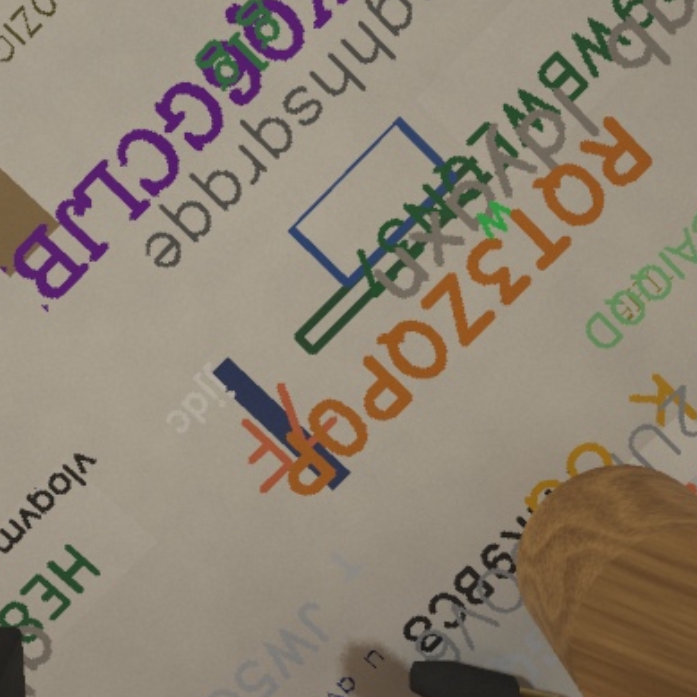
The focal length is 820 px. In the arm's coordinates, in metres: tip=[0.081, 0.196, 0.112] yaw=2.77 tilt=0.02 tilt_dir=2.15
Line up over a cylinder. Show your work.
Cylinder: pixel (649, 597)
Spot straight below the gripper: (322, 452)
Gap right in the image ≈ 0.055 m
Gap up in the image ≈ -0.018 m
Image right, in the arm's axes = (cos(yaw), sin(yaw)) = (cos(2.77), sin(2.77)) = (-0.932, 0.363)
Image up, in the arm's axes = (-sin(yaw), cos(yaw)) = (-0.363, -0.932)
Move = gap right × image right + gap up × image up = 0.055 × (-0.932, 0.363) + (-0.018) × (-0.363, -0.932) = (-0.045, 0.037) m
Target = tip + move = (0.081, 0.196) + (-0.045, 0.037) = (0.036, 0.233) m
Distance to move = √((-0.045)² + 0.037²) = 0.058 m
Lined up already (within 0.02 m)? 0.058 ≥ 0.02, so no
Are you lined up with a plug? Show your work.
Plug: pixel (482, 692)
Spot straight below the gripper: (322, 452)
Gap right in the image ≈ 0.032 m
Gap up in the image ≈ -0.050 m
Image right, in the arm's axes = (cos(yaw), sin(yaw)) = (cos(2.77), sin(2.77)) = (-0.932, 0.363)
Image up, in the arm's axes = (-sin(yaw), cos(yaw)) = (-0.363, -0.932)
Move = gap right × image right + gap up × image up = 0.032 × (-0.932, 0.363) + (-0.050) × (-0.363, -0.932) = (-0.012, 0.058) m
Target = tip + move = (0.081, 0.196) + (-0.012, 0.058) = (0.069, 0.254) m
Distance to move = √((-0.012)² + 0.058²) = 0.059 m
Lined up (within 0.02 m)? 0.059 ≥ 0.02, so no
